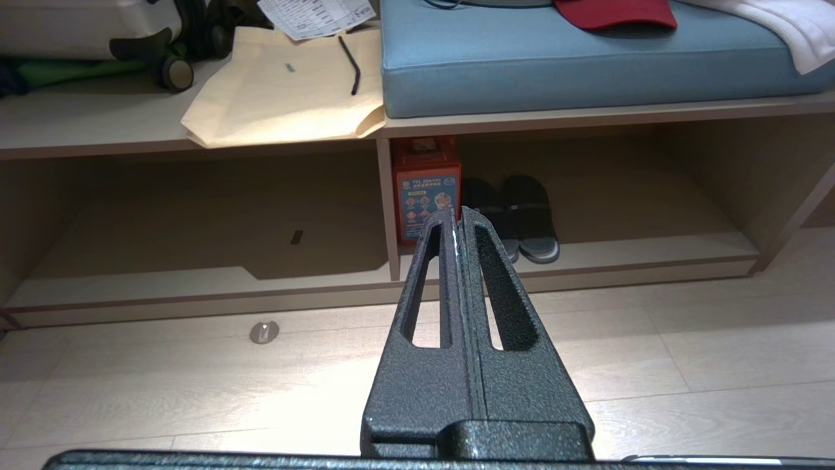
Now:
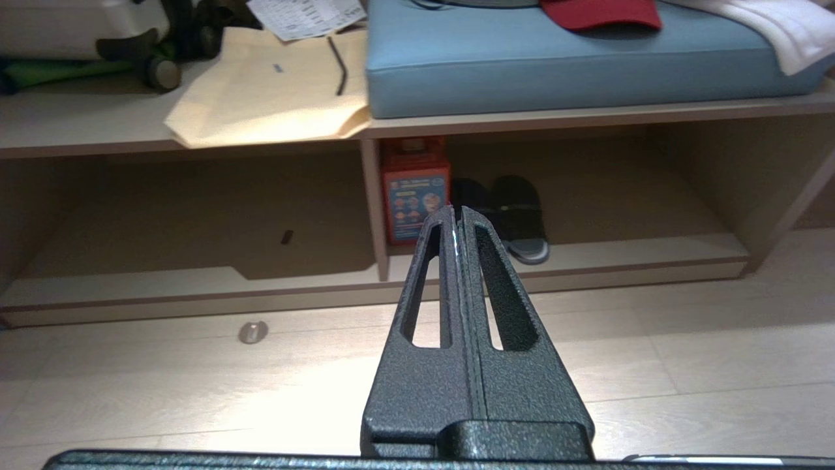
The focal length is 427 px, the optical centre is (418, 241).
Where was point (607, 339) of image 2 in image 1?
[618, 338]
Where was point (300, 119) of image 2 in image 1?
[316, 118]
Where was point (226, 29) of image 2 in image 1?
[237, 28]
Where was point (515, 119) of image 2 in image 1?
[530, 118]
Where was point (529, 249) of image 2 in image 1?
[540, 248]
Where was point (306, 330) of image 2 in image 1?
[318, 330]
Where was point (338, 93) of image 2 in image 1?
[352, 92]
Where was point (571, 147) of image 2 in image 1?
[579, 146]
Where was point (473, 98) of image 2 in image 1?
[489, 98]
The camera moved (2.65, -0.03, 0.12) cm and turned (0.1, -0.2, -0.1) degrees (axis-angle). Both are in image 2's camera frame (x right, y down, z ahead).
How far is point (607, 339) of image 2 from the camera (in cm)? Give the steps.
Match in image 1: (618, 338)
Lens distortion: small
With the camera's turn undone = (618, 338) rotated by (-0.1, 0.2, 0.1) degrees = (620, 339)
Disparity in x = 620 - 607 = 13 px
Pixels from centre = 620 - 418 = 202 px
Depth = (focal length · move right - pixels from centre · move ahead) / disparity = (427 · 2.65 - 202 · 0.12) / 13 = (1131.55 - 24.24) / 13 = 1107.31 / 13 = 85.2 cm
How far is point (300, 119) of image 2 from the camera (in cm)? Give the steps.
Match in image 1: (316, 118)
Lens distortion: small
With the camera's turn undone = (316, 118) rotated by (-0.1, 0.2, 0.1) degrees = (318, 119)
Disparity in x = 318 - 300 = 18 px
Pixels from centre = 318 - 418 = -100 px
Depth = (focal length · move right - pixels from centre · move ahead) / disparity = (427 · 2.65 - (-100) · 0.12) / 18 = (1131.55 - (-12)) / 18 = 1143.55 / 18 = 63.5 cm
